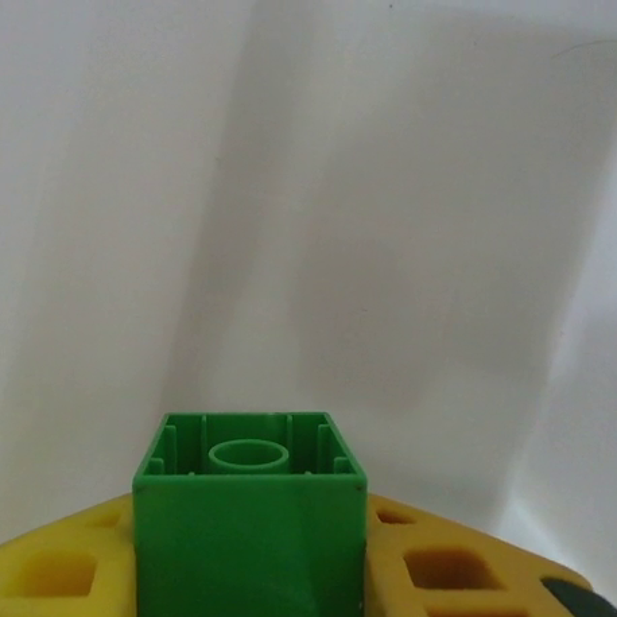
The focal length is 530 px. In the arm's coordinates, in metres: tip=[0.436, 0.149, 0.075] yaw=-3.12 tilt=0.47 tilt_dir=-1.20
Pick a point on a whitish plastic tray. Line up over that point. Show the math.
Whitish plastic tray: pixel (86, 202)
Spot straight below the gripper: (250, 524)
Offset right in the image ≈ -0.057 m
Offset up in the image ≈ 0.070 m
Image right, in the arm's axes = (cos(yaw), sin(yaw)) = (cos(-3.12), sin(-3.12)) = (-1.000, -0.022)
Image up, in the arm's axes = (-sin(yaw), cos(yaw)) = (0.022, -1.000)
Move = offset right × image right + offset up × image up = -0.057 × (-1.000, -0.022) + 0.070 × (0.022, -1.000) = (0.059, -0.069) m
Target = tip + move = (0.436, 0.149) + (0.059, -0.069) = (0.495, 0.080) m
Length of the move = √(0.059² + (-0.069)²) = 0.091 m
Lined up to begin with (within 0.02 m)? 0.091 ≥ 0.02, so no
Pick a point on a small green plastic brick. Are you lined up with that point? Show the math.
Small green plastic brick: pixel (249, 539)
Spot straight below the gripper: (250, 524)
Offset right in the image ≈ 0.004 m
Offset up in the image ≈ 0.008 m (as if seen from straight overhead; perspective puts the point's pixel below the landing spot)
Image right, in the arm's axes = (cos(yaw), sin(yaw)) = (cos(-3.12), sin(-3.12)) = (-1.000, -0.022)
Image up, in the arm's axes = (-sin(yaw), cos(yaw)) = (0.022, -1.000)
Move = offset right × image right + offset up × image up = 0.004 × (-1.000, -0.022) + 0.008 × (0.022, -1.000) = (-0.004, -0.008) m
Target = tip + move = (0.436, 0.149) + (-0.004, -0.008) = (0.432, 0.141) m
Length of the move = √((-0.004)² + (-0.008)²) = 0.009 m
Lined up (within 0.02 m)? 0.009 < 0.02, so yes
